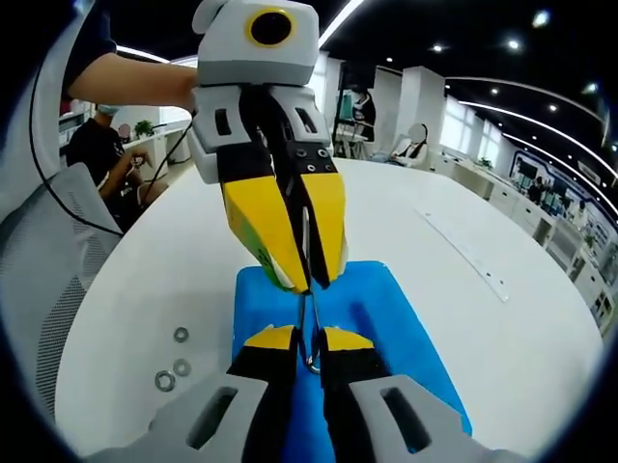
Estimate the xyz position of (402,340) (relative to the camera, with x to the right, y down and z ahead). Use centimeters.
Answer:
(6.8, 7.7, 12.7)

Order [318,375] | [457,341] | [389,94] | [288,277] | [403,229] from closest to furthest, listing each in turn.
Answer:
[288,277]
[318,375]
[457,341]
[403,229]
[389,94]

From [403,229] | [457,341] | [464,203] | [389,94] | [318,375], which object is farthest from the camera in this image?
[389,94]

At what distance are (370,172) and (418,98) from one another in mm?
3910

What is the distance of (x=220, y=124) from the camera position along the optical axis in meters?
0.087

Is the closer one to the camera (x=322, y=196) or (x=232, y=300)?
(x=322, y=196)

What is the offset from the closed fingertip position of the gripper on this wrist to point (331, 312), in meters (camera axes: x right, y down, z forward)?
(0.016, 0.008, 0.055)

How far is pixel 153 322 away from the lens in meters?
0.139

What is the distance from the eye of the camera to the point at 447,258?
27.5 centimetres

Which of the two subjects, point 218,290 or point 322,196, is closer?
point 322,196

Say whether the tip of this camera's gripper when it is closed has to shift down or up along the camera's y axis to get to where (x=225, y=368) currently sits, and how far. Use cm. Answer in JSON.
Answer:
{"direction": "down", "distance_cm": 4.0}

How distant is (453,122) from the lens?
3738 mm

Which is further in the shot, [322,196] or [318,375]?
[318,375]

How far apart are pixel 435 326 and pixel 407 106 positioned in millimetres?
4625

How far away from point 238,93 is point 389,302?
18.4 cm

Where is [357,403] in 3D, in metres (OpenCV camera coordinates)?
(0.014, 0.049, 0.044)

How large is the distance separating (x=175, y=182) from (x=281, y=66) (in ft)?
1.572

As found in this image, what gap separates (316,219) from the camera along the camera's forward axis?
0.268 feet

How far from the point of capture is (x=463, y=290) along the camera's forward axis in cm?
21.5

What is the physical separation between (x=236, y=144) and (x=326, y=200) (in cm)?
4.9

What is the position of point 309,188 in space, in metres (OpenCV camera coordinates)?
(0.000, -0.021, 0.086)

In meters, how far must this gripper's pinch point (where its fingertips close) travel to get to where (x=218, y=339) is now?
0.088

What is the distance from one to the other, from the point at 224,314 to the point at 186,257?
10.4 centimetres

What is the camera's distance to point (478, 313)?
18.0 centimetres

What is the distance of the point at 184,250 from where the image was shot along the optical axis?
23.2cm

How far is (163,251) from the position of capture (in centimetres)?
22.4

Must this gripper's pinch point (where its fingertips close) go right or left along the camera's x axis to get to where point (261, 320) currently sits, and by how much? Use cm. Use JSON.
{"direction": "left", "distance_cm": 4.5}
